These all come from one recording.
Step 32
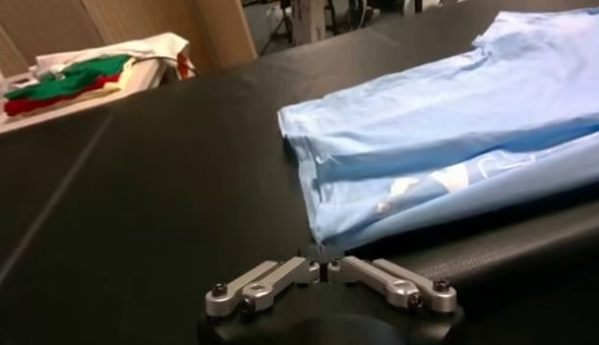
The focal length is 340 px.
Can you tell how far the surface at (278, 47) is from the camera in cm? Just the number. 339.1
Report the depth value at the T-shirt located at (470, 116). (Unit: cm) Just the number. 33.1
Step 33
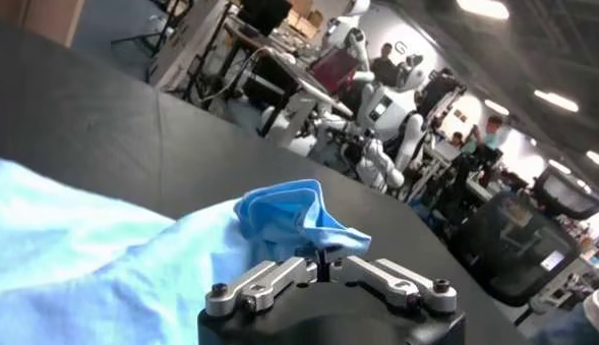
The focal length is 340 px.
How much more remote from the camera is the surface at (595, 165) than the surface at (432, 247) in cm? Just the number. 445.1
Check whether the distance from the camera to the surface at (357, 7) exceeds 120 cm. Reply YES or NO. YES
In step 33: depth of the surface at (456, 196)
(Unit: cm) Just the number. 315.2
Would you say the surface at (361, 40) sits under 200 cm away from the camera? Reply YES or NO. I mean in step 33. NO
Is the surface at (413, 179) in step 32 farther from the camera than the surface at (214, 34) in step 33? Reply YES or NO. NO
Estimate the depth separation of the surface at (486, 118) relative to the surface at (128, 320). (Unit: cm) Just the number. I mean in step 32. 6.4
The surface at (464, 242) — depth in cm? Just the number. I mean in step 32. 22.9
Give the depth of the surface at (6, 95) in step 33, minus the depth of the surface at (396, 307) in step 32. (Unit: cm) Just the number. 16.6
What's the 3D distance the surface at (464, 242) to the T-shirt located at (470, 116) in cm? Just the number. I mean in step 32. 15.7
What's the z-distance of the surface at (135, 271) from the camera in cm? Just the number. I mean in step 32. 29.6
